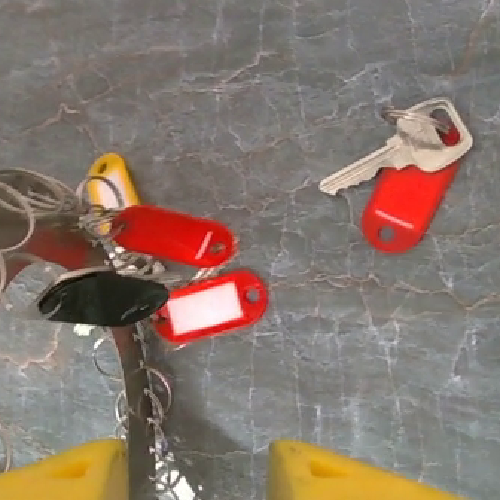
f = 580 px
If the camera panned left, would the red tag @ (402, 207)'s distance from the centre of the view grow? yes
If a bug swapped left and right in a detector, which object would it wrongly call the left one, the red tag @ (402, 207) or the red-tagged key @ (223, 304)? the red tag
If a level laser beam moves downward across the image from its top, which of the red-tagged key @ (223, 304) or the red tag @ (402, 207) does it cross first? the red tag
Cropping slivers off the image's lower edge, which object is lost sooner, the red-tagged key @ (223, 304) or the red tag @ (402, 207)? the red-tagged key
